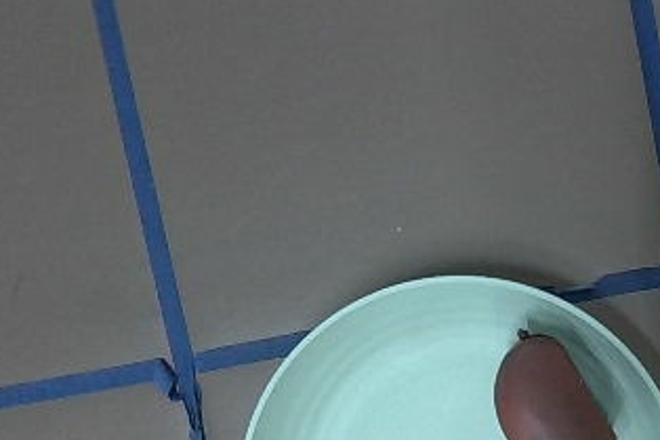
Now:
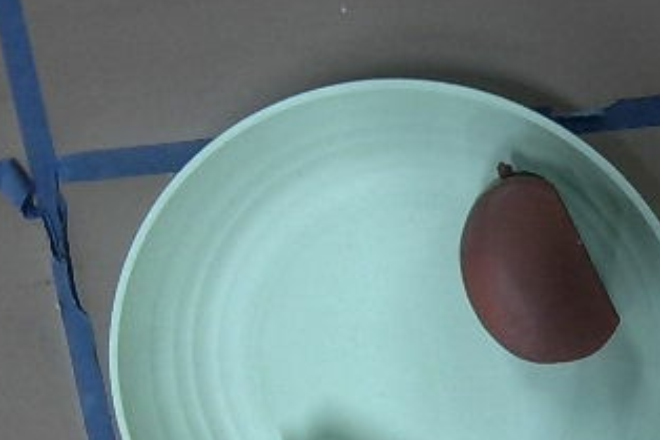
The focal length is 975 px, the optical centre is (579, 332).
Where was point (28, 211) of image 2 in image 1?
[173, 396]
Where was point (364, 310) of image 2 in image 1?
out of view
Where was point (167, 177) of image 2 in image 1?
[277, 362]
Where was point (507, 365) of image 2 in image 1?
out of view
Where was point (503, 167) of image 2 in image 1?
[522, 332]
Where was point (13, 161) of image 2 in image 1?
[162, 359]
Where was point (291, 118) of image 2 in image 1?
[365, 310]
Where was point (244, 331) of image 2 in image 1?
out of view
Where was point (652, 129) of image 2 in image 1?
[631, 294]
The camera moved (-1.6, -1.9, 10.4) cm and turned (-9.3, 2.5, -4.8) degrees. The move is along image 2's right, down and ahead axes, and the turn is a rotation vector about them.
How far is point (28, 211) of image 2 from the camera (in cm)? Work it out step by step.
Same point in image 1: (173, 396)
Lens distortion: small
With the camera's turn undone = (173, 396) rotated by (9.3, -2.5, 4.8) degrees = (122, 200)
Parallax in x = 122 − 28 = 94 px
Pixels from centre = 122 − 579 = -457 px
Depth = (focal length × move right − pixels from centre × move ahead) ÷ parallax = (975 × (-1.6) − (-457) × 10.4) ÷ 94 = (-1560 − (-4752.8)) ÷ 94 = 3192.8 ÷ 94 = 34.0 cm
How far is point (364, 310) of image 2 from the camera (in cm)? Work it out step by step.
Same point in image 1: out of view, so can't triangulate
Depth by eye ≈ 34.6 cm
